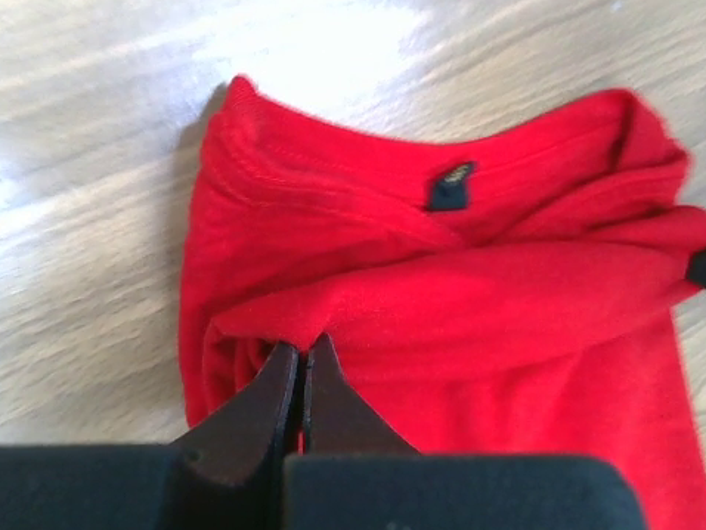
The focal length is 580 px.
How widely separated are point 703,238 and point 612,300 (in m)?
0.05

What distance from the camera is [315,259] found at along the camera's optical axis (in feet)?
0.60

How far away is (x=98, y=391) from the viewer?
16.4 centimetres

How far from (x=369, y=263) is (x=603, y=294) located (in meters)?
0.09

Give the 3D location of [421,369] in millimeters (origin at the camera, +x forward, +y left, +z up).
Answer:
(195, -23, -35)

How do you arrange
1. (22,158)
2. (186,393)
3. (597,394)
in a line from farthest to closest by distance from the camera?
(597,394) > (186,393) > (22,158)

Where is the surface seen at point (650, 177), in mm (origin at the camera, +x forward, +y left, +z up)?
(224, -113, 33)

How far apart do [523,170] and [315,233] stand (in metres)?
0.08

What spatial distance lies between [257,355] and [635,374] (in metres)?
0.16

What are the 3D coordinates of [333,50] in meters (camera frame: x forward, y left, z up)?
(0.179, 0.006, 0.066)

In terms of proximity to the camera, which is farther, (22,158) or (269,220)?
(269,220)

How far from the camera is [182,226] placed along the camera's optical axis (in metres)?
0.17

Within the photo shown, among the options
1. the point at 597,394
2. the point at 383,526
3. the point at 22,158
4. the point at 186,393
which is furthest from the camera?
the point at 597,394

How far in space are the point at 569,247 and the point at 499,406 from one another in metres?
0.06

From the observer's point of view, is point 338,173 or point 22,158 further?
point 338,173

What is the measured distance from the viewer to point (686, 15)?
0.24 metres

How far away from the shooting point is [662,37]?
0.24 metres

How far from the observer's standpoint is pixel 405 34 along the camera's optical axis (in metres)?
0.19

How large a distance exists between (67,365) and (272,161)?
8.3 cm

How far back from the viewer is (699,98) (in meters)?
0.25

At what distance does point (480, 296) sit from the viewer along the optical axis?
0.635ft

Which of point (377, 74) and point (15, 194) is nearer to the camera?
point (15, 194)

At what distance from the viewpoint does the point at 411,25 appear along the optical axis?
0.19 meters
